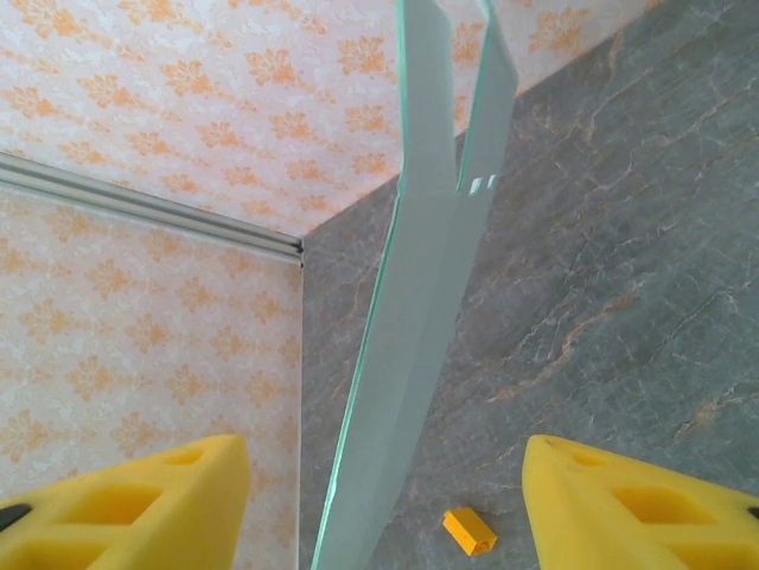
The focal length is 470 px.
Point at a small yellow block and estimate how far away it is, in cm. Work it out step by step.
Location: (470, 530)
Opposite edges: (456, 541), (482, 518)
Apparent span = √((482 - 456)² + (541 - 518)²) = 35 px
Actual span ≈ 3.3 cm
Distance from the camera = focal length × actual span / apparent span = 470 × 3.3 / 35 = 44.3 cm
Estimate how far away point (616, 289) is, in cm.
38.6
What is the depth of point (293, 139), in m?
0.588
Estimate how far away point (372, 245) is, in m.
0.660
